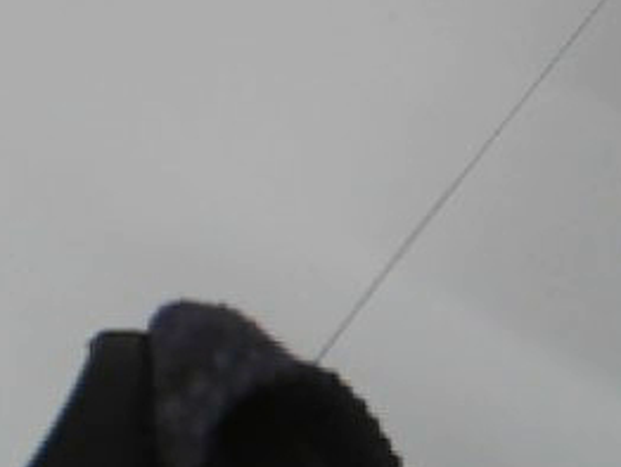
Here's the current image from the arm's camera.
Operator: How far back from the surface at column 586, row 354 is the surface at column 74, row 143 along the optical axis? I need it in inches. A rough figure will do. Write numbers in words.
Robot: Eight inches
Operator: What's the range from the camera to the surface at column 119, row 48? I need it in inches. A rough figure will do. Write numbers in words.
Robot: Thirty-six inches
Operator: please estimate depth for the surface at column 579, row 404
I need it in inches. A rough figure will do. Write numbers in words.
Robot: Twenty-six inches
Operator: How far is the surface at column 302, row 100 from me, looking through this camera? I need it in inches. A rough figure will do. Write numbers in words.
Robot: Thirty-three inches
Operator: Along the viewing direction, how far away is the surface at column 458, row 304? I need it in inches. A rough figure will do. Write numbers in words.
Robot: Twenty-eight inches
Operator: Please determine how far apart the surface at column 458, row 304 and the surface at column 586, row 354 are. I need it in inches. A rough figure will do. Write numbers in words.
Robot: Three inches
